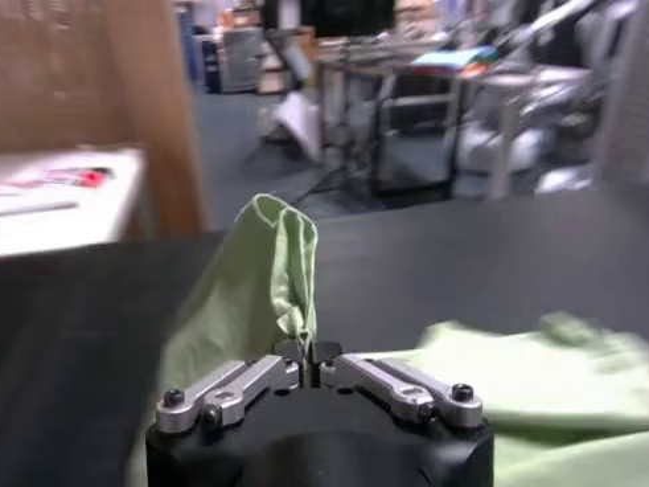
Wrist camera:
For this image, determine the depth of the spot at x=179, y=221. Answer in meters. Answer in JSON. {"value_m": 1.134}
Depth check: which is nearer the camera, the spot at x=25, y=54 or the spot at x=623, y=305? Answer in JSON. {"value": "spot at x=623, y=305"}
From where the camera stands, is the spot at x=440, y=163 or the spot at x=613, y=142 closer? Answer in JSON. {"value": "spot at x=613, y=142"}
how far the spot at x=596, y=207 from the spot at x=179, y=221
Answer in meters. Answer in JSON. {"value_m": 0.915}
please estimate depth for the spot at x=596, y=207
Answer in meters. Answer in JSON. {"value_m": 0.666}
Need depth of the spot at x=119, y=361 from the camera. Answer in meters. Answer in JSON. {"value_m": 0.391}
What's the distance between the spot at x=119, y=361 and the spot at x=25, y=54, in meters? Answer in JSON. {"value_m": 1.087}
